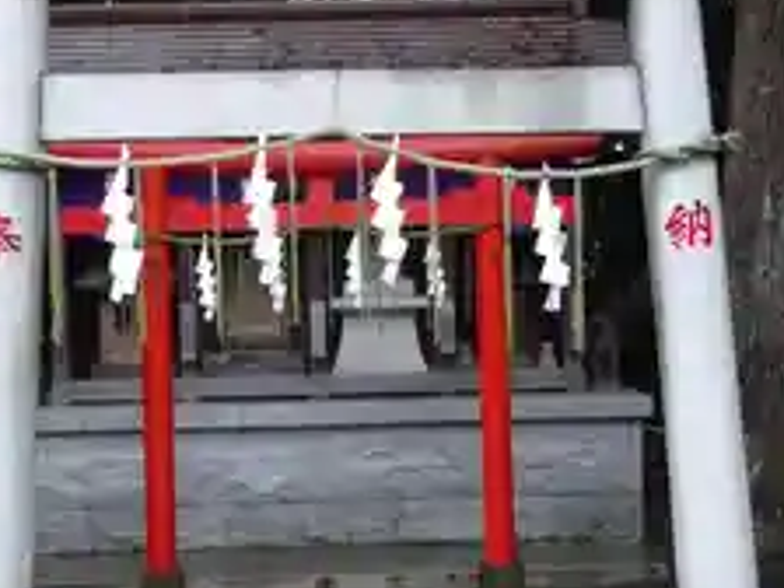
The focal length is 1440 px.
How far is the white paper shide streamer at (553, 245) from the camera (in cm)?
415.6
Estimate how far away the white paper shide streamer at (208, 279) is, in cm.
464.8
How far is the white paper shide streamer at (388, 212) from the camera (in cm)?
405.1
